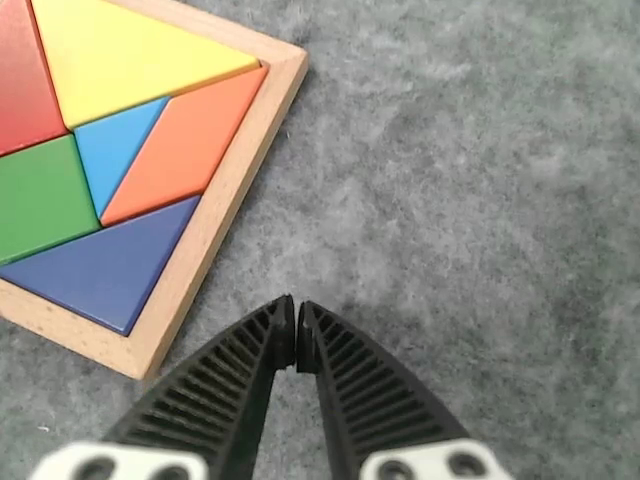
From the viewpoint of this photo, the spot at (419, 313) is 143 mm away.
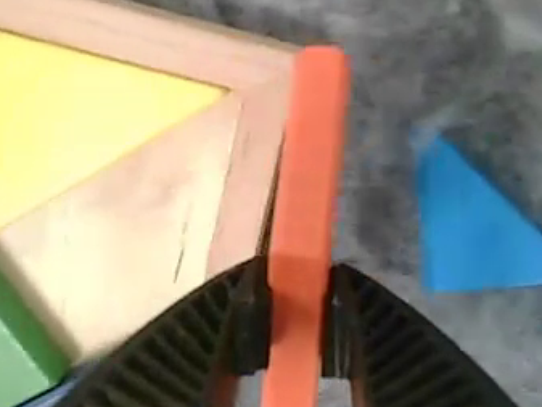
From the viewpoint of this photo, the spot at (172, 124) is 148 mm away.
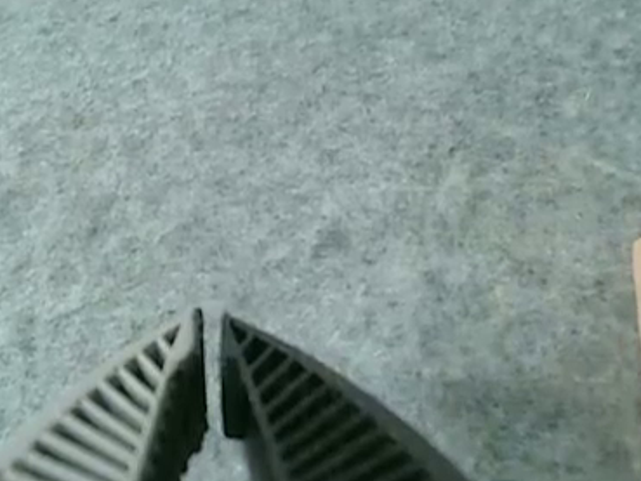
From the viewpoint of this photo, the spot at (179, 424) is 109 mm away.
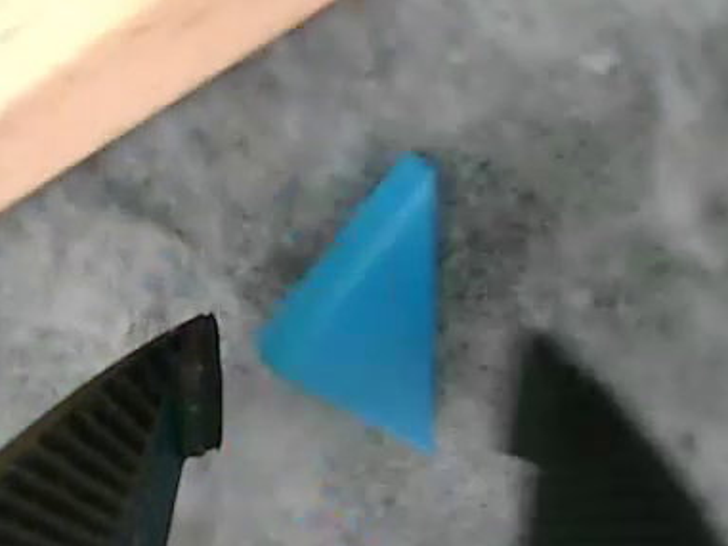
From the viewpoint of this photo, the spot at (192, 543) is 159 mm away.
